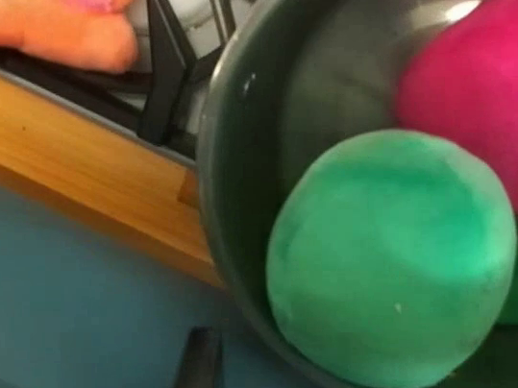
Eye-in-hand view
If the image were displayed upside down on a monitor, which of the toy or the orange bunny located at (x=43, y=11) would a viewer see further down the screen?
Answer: the orange bunny
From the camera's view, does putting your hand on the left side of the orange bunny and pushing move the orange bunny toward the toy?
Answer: yes
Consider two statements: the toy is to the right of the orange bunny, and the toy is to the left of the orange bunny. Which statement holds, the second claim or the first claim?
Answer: the first claim
